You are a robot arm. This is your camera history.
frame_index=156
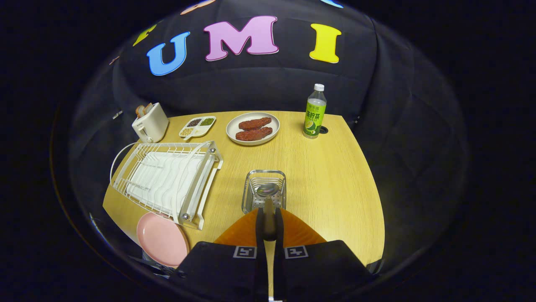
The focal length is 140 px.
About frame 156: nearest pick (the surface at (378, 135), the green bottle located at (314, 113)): The green bottle located at (314, 113)
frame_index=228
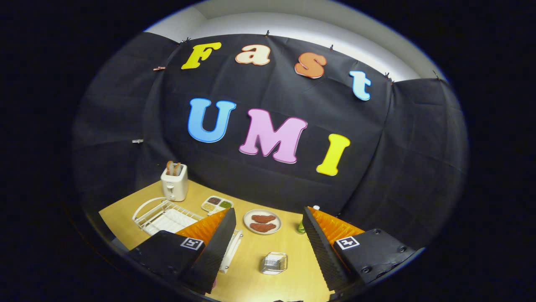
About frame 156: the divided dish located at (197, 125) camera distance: 52.7 cm
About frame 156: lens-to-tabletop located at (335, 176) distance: 34.2 cm
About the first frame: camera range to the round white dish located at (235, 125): 51.4 cm
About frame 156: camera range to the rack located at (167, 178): 33.2 cm
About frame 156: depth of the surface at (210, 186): 32.3 cm
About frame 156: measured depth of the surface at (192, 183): 26.0 cm
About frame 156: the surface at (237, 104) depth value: 64.5 cm
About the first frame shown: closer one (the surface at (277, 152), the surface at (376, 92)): The surface at (277, 152)
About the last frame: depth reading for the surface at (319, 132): 74.4 cm
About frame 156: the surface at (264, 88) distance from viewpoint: 58.1 cm
